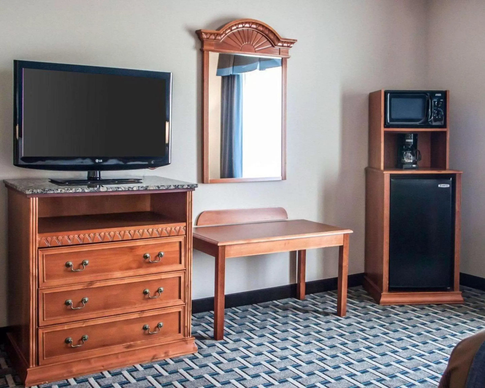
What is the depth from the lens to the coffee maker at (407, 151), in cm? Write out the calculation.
Edges: (409, 133), (409, 169)
Real size parallel to the image plane ~ 23.6 cm
Apparent size = 169 - 133 = 36 px
Focal length ~ 530 px
Distance from the camera = focal length * real size / apparent size = 530 * 23.6 / 36 = 347.4 cm
